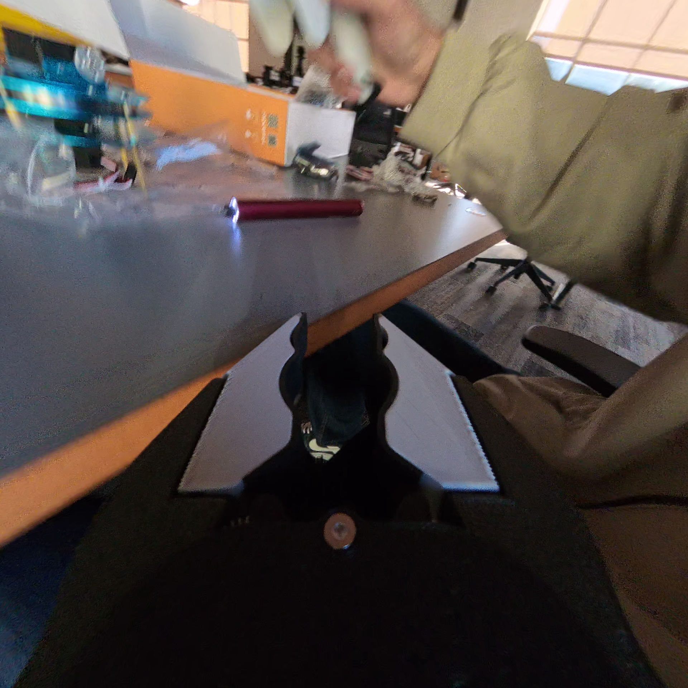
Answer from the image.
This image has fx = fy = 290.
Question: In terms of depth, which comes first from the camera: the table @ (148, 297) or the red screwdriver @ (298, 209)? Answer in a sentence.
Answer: It's the table.

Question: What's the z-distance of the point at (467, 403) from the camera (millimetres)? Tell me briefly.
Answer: Roughly 84 mm from the viewpoint.

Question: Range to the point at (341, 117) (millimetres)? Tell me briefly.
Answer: Estimated at 608 mm.

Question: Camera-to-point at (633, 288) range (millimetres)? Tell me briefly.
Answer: Roughly 280 mm.

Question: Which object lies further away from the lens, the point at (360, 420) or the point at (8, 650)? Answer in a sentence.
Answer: The point at (360, 420) is the more distant one.

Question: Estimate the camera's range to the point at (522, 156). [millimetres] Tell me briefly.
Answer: Looks like 276 mm.

